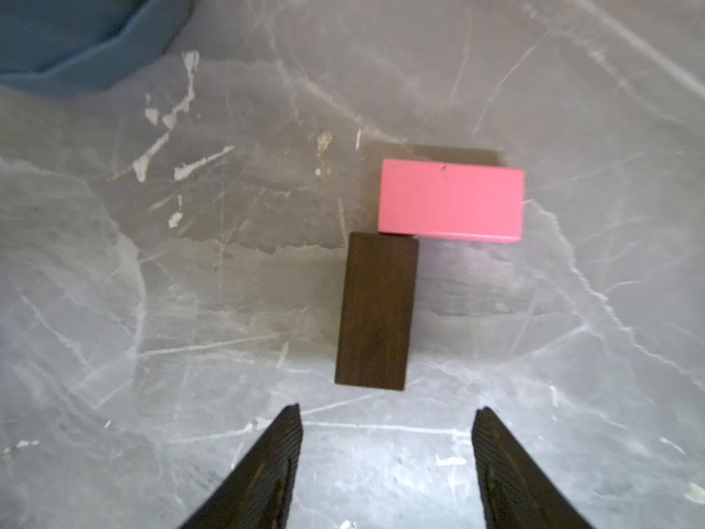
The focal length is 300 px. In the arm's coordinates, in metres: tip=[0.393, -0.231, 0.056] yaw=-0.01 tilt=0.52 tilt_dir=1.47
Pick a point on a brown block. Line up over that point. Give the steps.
Brown block: at (376, 311)
Spot straight below the gripper: (379, 390)
Offset right in the image ≈ -0.001 m
Offset up in the image ≈ 0.029 m
Image right, in the arm's axes = (cos(yaw), sin(yaw)) = (cos(-0.01), sin(-0.01)) = (1.000, -0.010)
Image up, in the arm's axes = (-sin(yaw), cos(yaw)) = (0.010, 1.000)
Move = offset right × image right + offset up × image up = -0.001 × (1.000, -0.010) + 0.029 × (0.010, 1.000) = (-0.001, 0.029) m
Target = tip + move = (0.393, -0.231) + (-0.001, 0.029) = (0.392, -0.202) m
Length of the move = √((-0.001)² + 0.029²) = 0.029 m
Lined up before moving (within 0.02 m)? 0.029 ≥ 0.02, so no
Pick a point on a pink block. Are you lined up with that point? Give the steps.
Pink block: at (451, 203)
Spot straight below the gripper: (379, 390)
Offset right in the image ≈ 0.030 m
Offset up in the image ≈ 0.071 m
Image right, in the arm's axes = (cos(yaw), sin(yaw)) = (cos(-0.01), sin(-0.01)) = (1.000, -0.010)
Image up, in the arm's axes = (-sin(yaw), cos(yaw)) = (0.010, 1.000)
Move = offset right × image right + offset up × image up = 0.030 × (1.000, -0.010) + 0.071 × (0.010, 1.000) = (0.031, 0.071) m
Target = tip + move = (0.393, -0.231) + (0.031, 0.071) = (0.424, -0.160) m
Length of the move = √(0.031² + 0.071²) = 0.077 m
Lined up (within 0.02 m)? 0.077 ≥ 0.02, so no
